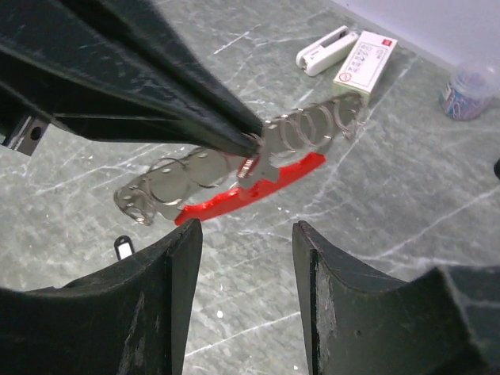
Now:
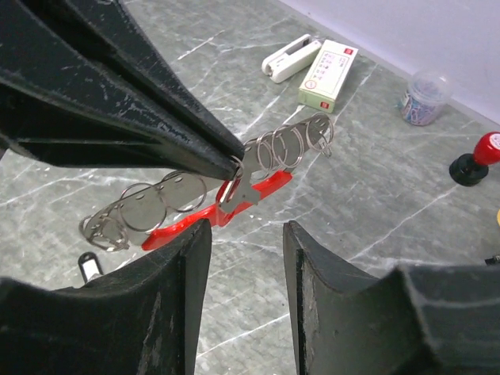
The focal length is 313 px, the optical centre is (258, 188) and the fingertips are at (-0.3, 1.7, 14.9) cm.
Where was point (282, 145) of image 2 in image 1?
[308, 123]
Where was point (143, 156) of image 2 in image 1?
[168, 132]
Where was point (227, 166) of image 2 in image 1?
[245, 143]
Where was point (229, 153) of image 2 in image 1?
[247, 130]
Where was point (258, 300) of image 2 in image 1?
[282, 291]
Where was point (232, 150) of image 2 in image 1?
[249, 126]
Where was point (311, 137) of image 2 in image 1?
[341, 117]
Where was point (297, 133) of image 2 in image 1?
[325, 111]
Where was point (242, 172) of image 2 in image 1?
[263, 150]
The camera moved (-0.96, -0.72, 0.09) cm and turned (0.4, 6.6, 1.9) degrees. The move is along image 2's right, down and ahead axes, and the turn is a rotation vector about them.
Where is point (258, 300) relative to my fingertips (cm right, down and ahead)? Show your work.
Match in image 1: (282, 291)
Lens distortion: small
With the camera's turn undone = (282, 291) rotated by (-0.4, -6.6, -1.9) degrees = (249, 293)
Disparity in x = 249 − 258 = -9 px, too small to triangulate
Depth by eye ≈ 35.5 cm
Right of the camera = (x − centre x) × depth ÷ focal length = (258 − 258) × 35.5 ÷ 313 = 0.0 cm
Down from the camera = (y − centre y) × depth ÷ focal length = (300 − 188) × 35.5 ÷ 313 = 12.7 cm
Offset = (right, down, depth) − fingertips = (0.0, 12.7, 35.5) − (-0.3, 1.7, 14.9) = (0.3, 11.0, 20.6) cm
Would the fingertips close on that exact spot? no
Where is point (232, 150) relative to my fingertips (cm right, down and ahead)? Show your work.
Match in image 1: (249, 126)
Lens distortion: small
With the camera's turn undone = (249, 126) rotated by (-0.4, -6.6, -1.9) degrees = (211, 129)
Disparity in x = 211 − 232 = -21 px
Pixels from centre = 211 − 258 = -47 px
Depth = (focal length × move right − pixels from centre × move ahead) ÷ disparity = (313 × (-0.96) − (-47) × 0.09) ÷ (-21) = (-300.48 − (-4.23)) ÷ (-21) = -296.25 ÷ (-21) = 14.1 cm
Right of the camera = (x − centre x) × depth ÷ focal length = (232 − 258) × 14.1 ÷ 313 = -1.2 cm
Down from the camera = (y − centre y) × depth ÷ focal length = (150 − 188) × 14.1 ÷ 313 = -1.7 cm
Offset = (right, down, depth) − fingertips = (-1.2, -1.7, 14.1) − (-0.3, 1.7, 14.9) = (-0.9, -3.4, -0.8) cm
Would the fingertips close on that exact spot? no
